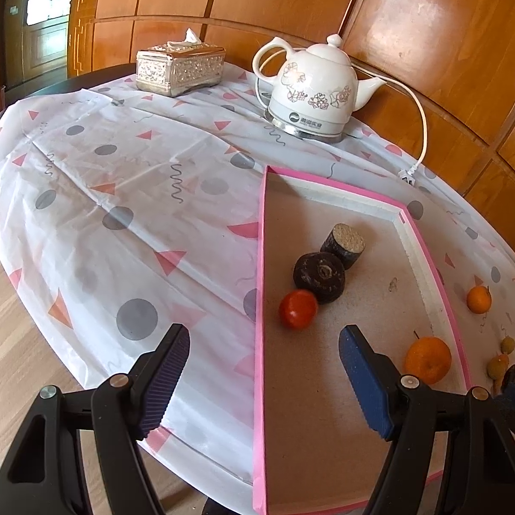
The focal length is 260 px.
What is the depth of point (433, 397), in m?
0.060
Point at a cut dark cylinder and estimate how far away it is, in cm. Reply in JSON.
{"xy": [342, 239], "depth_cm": 22.3}
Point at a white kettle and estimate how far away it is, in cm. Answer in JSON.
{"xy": [314, 89], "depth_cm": 34.6}
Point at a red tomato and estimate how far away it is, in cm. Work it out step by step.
Location: (298, 308)
Edge pixels: (291, 328), (304, 289)
Size in pixels = √((304 - 291)² + (328 - 289)²) = 41 px
Real size ≈ 2.8 cm
Depth = focal length × real size / size in pixels = 260 × 2.8 / 41 = 17.8 cm
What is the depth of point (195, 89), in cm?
46.1
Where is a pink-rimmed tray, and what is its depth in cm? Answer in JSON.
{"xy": [260, 260], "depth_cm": 18.5}
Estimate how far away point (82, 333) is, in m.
0.159
